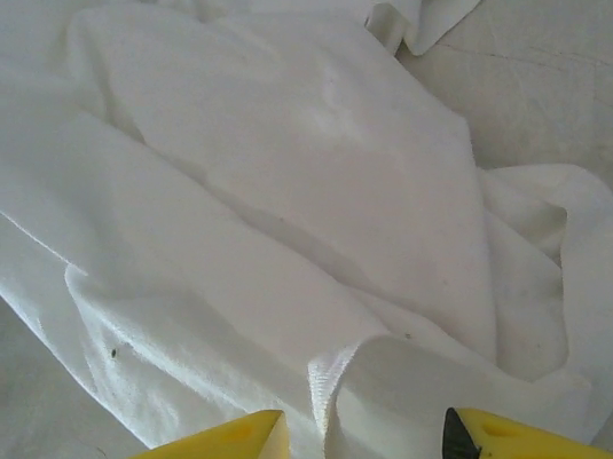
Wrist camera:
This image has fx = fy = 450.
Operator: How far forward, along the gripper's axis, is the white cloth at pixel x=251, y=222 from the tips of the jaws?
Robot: About 12.9 centimetres
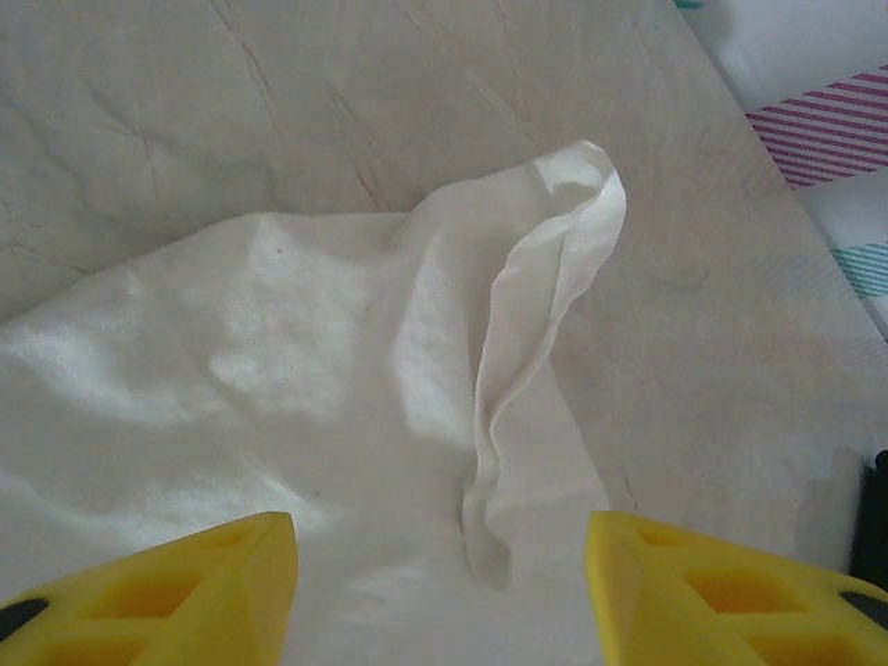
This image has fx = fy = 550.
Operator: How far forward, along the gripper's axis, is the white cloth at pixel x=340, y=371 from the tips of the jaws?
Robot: About 8.0 centimetres
